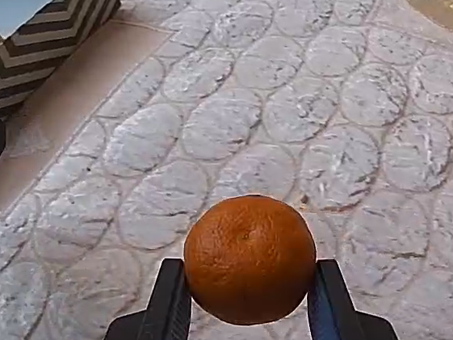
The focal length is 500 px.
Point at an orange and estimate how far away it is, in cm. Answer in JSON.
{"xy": [251, 252], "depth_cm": 10.7}
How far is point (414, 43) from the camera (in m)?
0.245
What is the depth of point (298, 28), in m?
0.259
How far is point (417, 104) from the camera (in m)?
0.216
